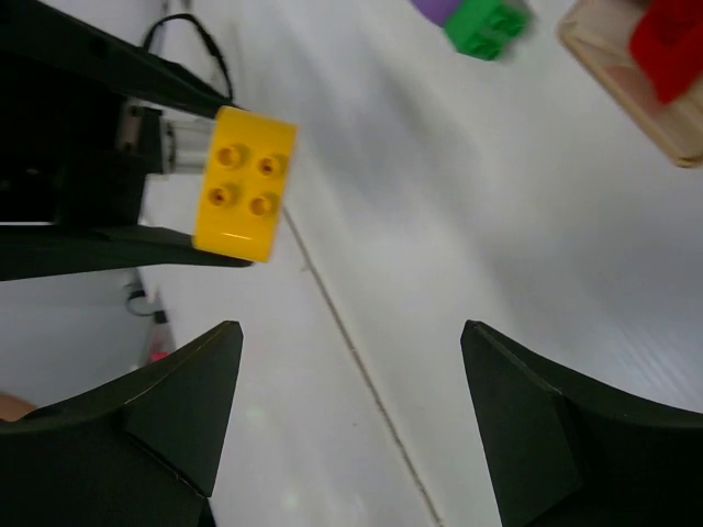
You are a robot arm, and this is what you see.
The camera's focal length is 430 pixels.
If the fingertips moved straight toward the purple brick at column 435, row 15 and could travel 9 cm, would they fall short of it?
Yes.
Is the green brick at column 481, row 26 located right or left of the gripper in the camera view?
right
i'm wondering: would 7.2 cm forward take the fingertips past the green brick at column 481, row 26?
No.
